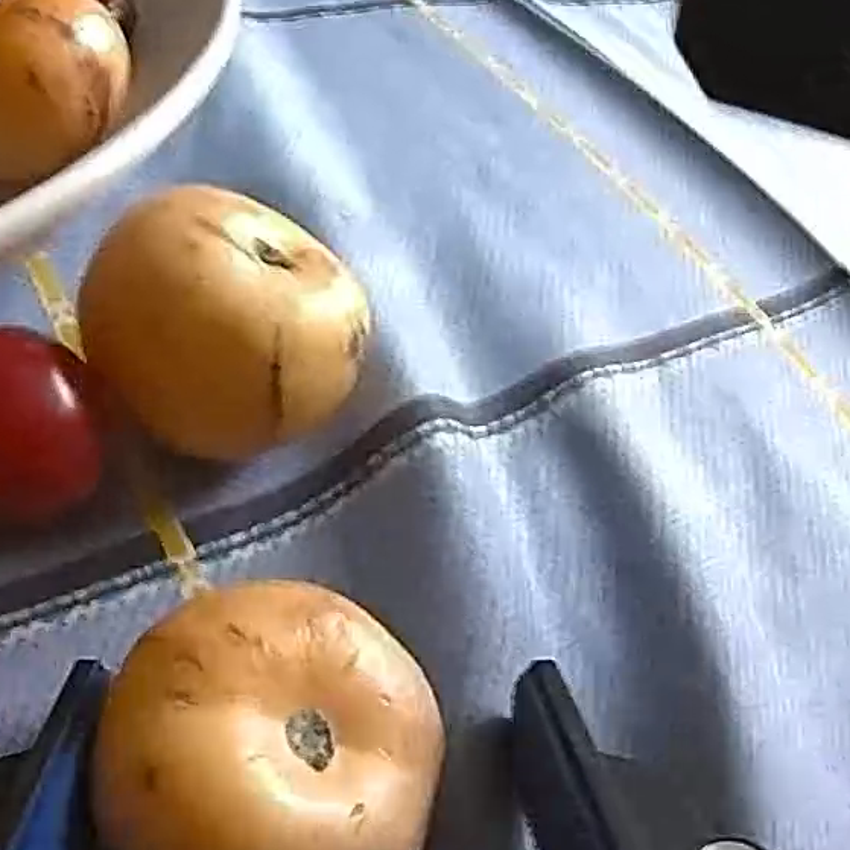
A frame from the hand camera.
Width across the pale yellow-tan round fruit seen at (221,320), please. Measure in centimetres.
around 4.4 centimetres
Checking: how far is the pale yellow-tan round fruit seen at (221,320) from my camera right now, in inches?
around 5.2 inches
